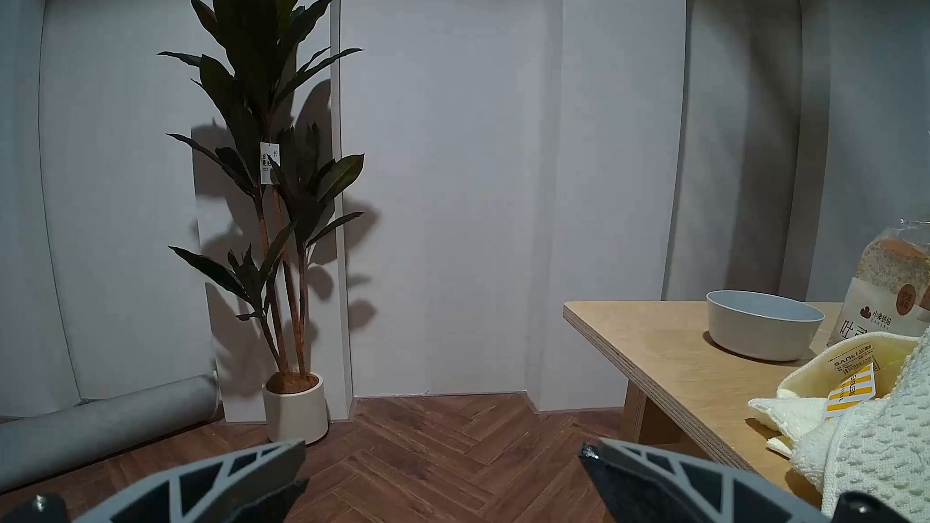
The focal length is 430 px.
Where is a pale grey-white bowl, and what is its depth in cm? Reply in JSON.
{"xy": [754, 325], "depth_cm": 38.4}
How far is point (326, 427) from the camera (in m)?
1.612
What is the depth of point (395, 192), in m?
1.699
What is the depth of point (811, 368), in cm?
28.4
